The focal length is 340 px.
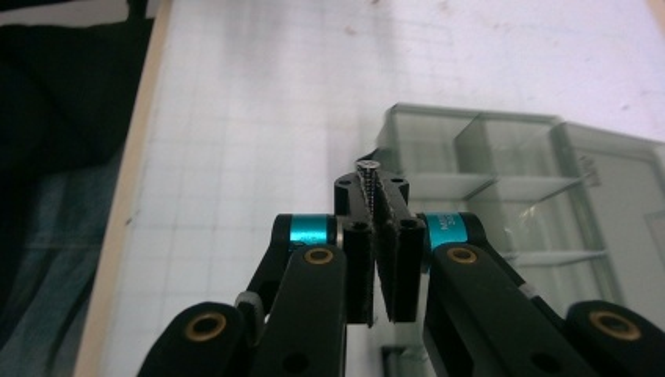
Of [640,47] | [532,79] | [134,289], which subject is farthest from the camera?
[640,47]

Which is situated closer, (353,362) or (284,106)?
(353,362)

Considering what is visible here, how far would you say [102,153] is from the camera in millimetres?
323

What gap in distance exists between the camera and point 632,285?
0.245 metres

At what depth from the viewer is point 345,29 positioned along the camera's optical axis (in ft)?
0.967

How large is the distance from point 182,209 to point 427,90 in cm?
20.9

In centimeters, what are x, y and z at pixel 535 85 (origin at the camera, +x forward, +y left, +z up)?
(30.9, -18.6, 9.3)

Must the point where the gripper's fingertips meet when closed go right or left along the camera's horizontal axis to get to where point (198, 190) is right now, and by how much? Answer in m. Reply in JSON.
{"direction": "left", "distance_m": 0.094}

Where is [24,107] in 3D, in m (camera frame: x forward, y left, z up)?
(0.291, 0.265, 0.069)

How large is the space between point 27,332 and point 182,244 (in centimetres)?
18.9

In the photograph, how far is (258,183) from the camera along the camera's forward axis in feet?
0.742

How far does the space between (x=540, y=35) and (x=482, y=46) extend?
0.243ft

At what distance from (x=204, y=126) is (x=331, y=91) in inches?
3.87

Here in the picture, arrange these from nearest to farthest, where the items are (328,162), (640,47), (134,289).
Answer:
(134,289), (328,162), (640,47)

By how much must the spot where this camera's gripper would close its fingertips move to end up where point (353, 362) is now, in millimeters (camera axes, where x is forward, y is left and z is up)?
(81, -3, -93)

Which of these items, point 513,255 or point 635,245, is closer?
point 513,255

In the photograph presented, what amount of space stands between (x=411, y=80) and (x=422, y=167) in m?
0.081

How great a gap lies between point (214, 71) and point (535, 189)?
244mm

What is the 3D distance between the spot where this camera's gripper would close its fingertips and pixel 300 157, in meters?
0.133

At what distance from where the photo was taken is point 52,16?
36.5 centimetres

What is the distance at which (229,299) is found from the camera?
0.195 meters

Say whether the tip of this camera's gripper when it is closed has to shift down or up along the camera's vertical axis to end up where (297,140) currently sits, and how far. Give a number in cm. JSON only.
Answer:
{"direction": "up", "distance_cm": 4.0}

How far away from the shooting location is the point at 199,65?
0.254 m

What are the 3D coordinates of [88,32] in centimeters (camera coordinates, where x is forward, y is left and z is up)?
(35.9, 25.8, 16.5)

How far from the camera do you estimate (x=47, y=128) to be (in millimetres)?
296

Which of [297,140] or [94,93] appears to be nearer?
[297,140]

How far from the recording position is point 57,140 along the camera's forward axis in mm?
298
